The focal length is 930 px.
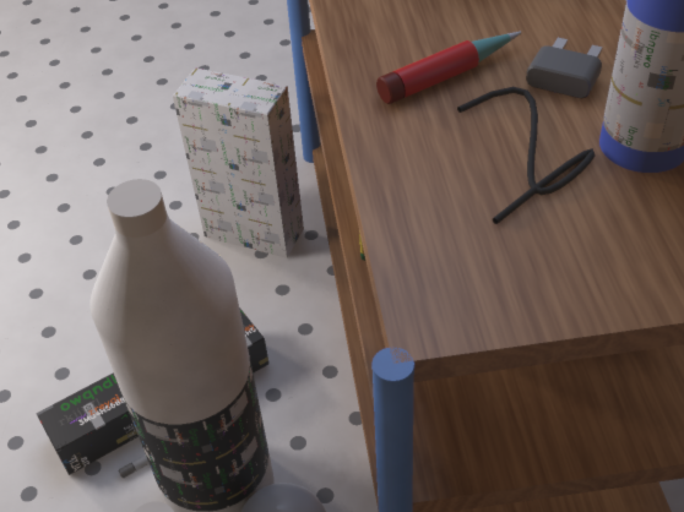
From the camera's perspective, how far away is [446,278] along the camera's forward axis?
18.75 inches

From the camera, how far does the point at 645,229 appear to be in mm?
493

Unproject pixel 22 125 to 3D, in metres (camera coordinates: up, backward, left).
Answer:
(0.150, -1.062, 0.367)

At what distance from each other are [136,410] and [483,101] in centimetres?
29.2

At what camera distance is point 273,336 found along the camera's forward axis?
0.83 metres

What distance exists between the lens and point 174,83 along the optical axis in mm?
1101

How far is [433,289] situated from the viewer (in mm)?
472

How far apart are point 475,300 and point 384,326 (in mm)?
47

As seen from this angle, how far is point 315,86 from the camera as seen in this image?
2.703 ft

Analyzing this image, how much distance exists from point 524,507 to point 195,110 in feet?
1.38

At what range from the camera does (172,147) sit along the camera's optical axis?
3.348 feet

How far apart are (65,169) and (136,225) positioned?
546 millimetres

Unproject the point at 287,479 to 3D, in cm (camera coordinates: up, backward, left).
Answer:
(-17.7, -73.0, 4.3)

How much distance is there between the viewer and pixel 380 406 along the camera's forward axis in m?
0.45
